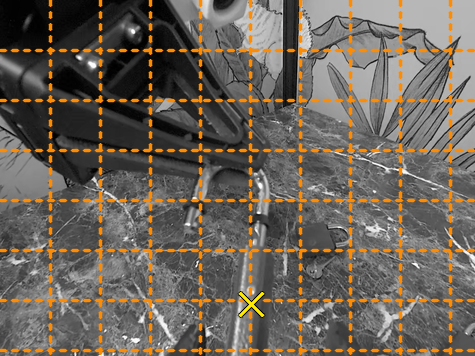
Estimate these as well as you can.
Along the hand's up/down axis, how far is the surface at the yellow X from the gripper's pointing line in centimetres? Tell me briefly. Target offset 1.2 cm up.
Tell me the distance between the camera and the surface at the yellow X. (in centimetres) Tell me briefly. About 9.1 cm from the camera.
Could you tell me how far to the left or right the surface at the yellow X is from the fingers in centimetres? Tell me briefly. From here, 0.3 cm to the left.
